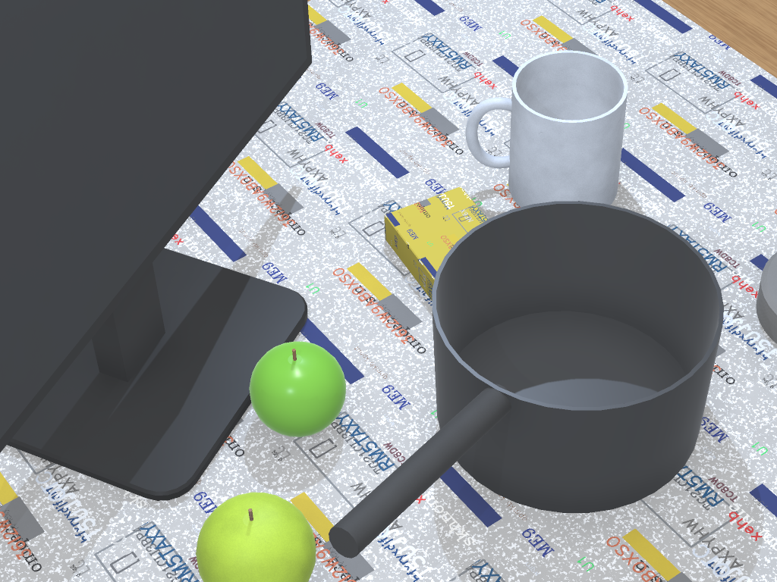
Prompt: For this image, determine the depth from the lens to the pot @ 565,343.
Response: 1.23m

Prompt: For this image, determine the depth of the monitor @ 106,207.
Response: 1.08m

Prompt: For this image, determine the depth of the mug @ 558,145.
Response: 1.28m

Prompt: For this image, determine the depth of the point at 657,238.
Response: 1.17m

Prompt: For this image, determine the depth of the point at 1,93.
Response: 0.93m

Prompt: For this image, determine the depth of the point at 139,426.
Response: 1.18m

